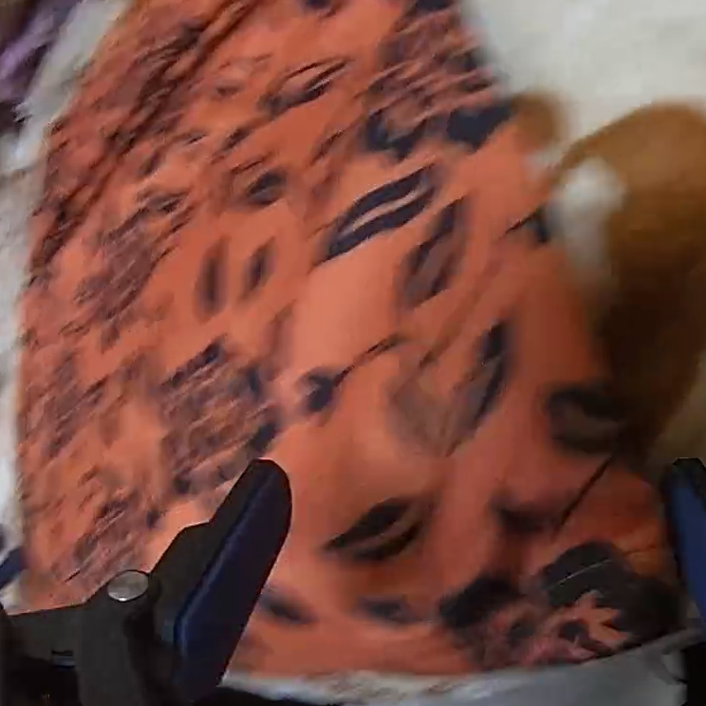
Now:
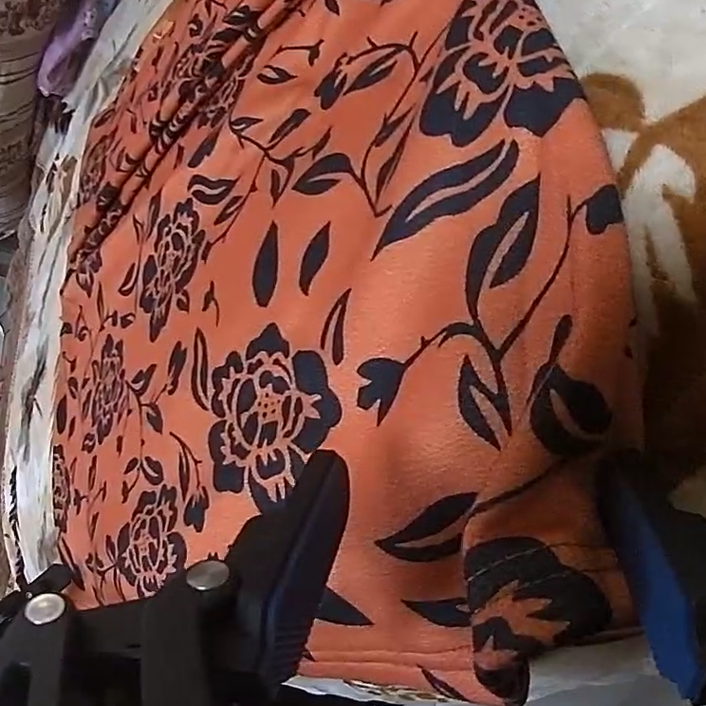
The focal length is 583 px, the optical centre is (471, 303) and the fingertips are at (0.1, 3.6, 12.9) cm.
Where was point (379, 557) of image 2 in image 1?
[325, 559]
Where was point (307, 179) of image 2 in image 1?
[251, 194]
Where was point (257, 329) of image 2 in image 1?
[205, 341]
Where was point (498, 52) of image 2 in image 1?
[431, 72]
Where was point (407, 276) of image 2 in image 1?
[345, 291]
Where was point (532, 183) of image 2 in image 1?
[462, 202]
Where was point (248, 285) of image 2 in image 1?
[196, 297]
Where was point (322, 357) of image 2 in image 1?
[266, 368]
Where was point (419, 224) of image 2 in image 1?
[356, 240]
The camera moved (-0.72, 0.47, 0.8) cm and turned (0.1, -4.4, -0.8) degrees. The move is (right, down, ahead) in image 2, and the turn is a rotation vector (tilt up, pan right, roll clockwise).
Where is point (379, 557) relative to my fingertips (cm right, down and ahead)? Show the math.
Match in image 1: (325, 559)
Lens distortion: too large to triangulate
Depth: about 15.3 cm
Right of the camera: about -2.6 cm
Down from the camera: about 7.2 cm
Offset = (right, down, depth) - fingertips = (-2.6, 7.2, 15.3) - (0.1, 3.6, 12.9) = (-2.7, 3.6, 2.4) cm
Between the fingers? no
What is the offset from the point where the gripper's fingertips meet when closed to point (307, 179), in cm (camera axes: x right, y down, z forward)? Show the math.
Match in image 1: (251, 194)
Lens distortion: too large to triangulate
Depth: about 22.3 cm
Right of the camera: about -6.5 cm
Down from the camera: about -4.9 cm
Offset = (right, down, depth) - fingertips = (-6.5, -4.9, 22.3) - (0.1, 3.6, 12.9) = (-6.6, -8.5, 9.4) cm
Between the fingers? no
